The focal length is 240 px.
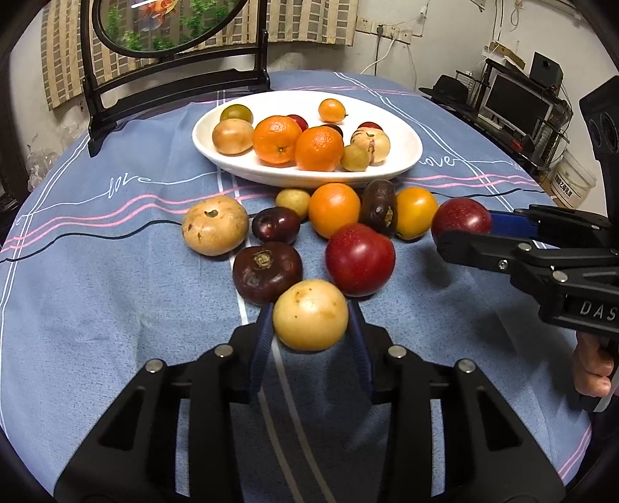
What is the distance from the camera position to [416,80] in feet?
3.37

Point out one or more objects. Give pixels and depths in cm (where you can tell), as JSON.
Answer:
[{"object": "round painted panel", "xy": [169, 24]}, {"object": "red plum", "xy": [460, 219], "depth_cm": 10.8}, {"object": "monitor", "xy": [518, 105]}, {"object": "pale yellow fruit", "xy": [310, 320], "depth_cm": 10.0}, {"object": "blue striped tablecloth", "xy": [96, 309]}, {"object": "white plate", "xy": [216, 153]}]

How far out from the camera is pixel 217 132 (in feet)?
0.67

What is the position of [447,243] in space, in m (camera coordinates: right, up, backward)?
(0.071, 0.001, -0.108)

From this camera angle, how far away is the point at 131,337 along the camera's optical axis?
4.10 inches

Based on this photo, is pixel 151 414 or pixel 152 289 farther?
pixel 152 289

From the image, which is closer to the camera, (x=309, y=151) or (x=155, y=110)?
(x=309, y=151)

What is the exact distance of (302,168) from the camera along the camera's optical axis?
0.18m

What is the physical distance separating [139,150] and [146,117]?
175 millimetres

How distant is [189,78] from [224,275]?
0.41 meters

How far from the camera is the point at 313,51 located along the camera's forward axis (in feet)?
2.71

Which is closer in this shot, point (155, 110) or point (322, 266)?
point (322, 266)

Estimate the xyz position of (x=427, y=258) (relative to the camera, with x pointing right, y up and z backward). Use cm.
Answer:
(9.0, -1.0, -16.6)

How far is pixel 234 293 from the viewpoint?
13.8cm

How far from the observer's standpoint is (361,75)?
531mm

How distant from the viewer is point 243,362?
2.87 inches

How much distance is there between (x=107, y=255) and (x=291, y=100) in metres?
0.31

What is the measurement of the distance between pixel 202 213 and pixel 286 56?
107.1cm
